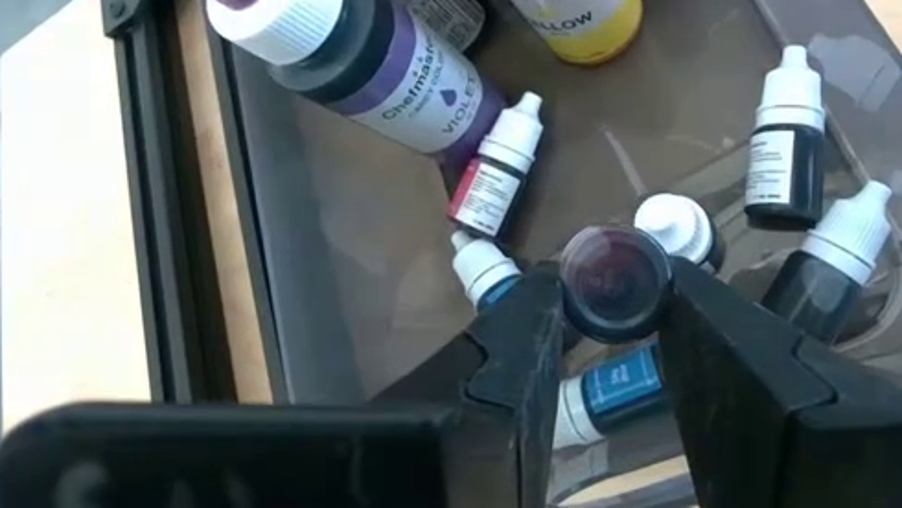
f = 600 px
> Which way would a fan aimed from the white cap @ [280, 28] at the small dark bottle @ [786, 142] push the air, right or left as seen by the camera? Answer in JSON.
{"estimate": "right"}
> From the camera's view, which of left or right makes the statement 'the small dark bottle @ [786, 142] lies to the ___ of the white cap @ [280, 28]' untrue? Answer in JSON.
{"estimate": "left"}
